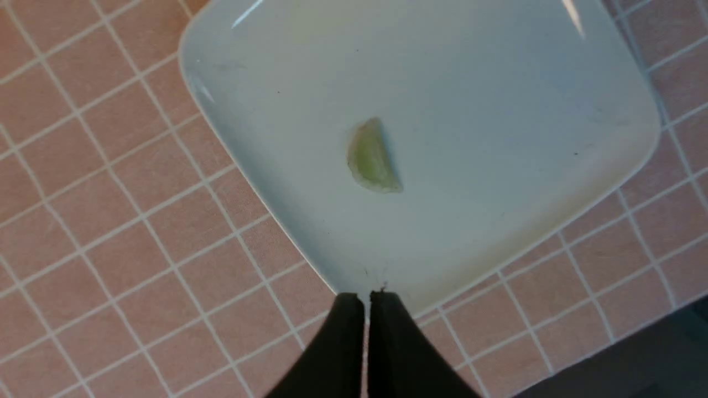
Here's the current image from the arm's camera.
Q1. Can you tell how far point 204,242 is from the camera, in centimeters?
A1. I'd say 33.3 cm.

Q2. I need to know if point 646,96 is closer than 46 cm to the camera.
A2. Yes

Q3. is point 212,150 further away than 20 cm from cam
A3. Yes

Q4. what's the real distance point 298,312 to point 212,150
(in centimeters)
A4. About 12.3 cm, straight-line.

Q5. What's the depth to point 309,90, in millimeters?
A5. The camera is 316 mm from point 309,90.

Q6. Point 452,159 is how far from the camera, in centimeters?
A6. Looks like 32.5 cm.

